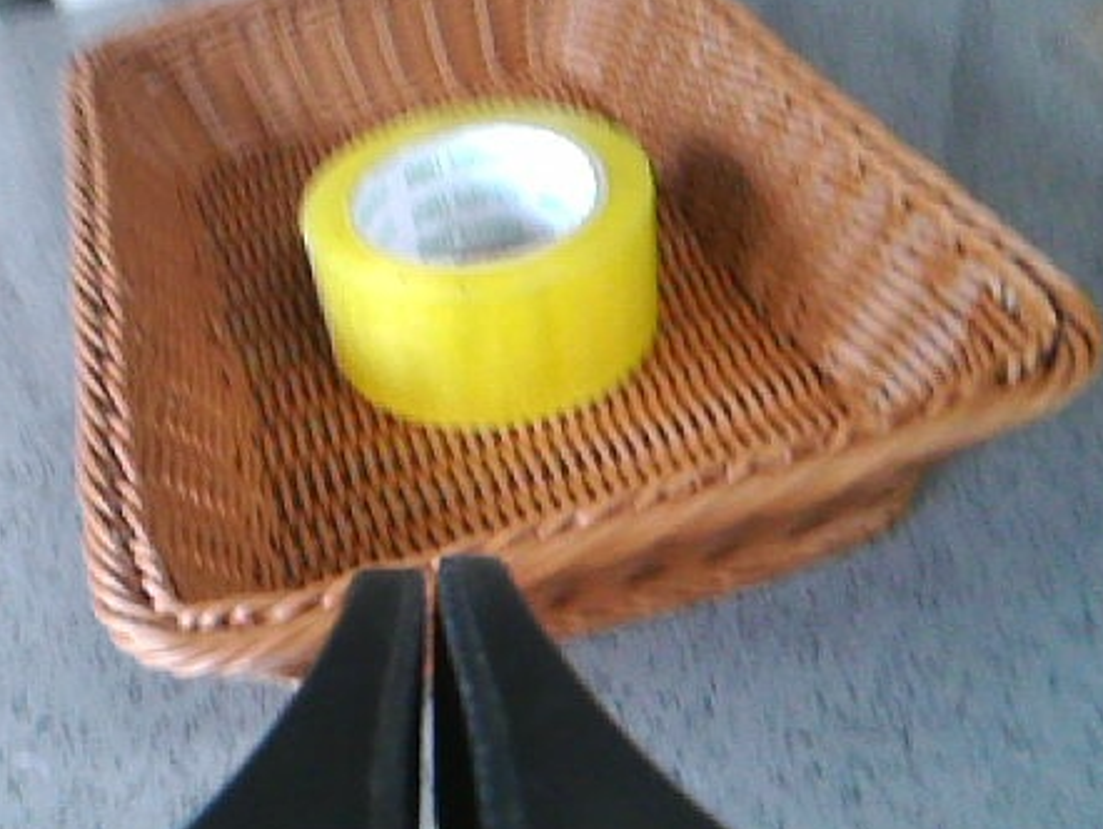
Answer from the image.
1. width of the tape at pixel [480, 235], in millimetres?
Approximately 104 millimetres
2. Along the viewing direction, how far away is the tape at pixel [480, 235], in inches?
Approximately 17.3 inches
